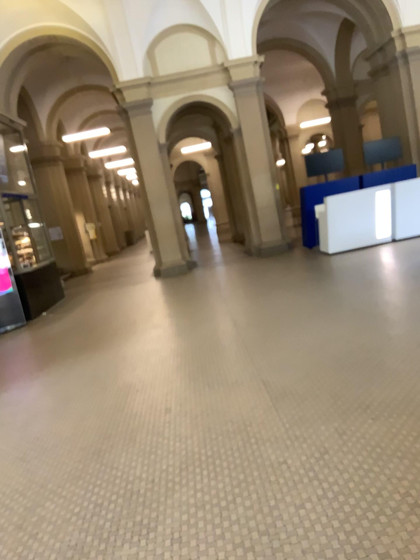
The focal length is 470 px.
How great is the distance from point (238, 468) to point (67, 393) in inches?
91.7

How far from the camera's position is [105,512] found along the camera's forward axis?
2.46 meters

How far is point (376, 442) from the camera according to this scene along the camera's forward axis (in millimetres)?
2592

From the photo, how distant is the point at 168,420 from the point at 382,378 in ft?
5.13

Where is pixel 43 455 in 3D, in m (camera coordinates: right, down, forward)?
(-1.15, 1.22, 3.25)

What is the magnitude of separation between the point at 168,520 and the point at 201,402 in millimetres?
1332

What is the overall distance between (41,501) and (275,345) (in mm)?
2509

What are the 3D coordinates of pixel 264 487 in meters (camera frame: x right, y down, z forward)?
(0.27, 1.06, 2.38)

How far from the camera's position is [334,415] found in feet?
9.75

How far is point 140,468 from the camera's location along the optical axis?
9.26 feet

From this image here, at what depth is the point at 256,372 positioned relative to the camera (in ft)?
13.1

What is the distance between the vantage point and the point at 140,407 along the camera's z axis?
3.74 meters

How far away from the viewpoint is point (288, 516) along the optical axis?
214 cm

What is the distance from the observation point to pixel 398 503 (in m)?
2.09

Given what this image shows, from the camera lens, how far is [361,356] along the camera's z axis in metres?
3.86

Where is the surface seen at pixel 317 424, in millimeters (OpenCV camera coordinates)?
(656, 901, 2908)
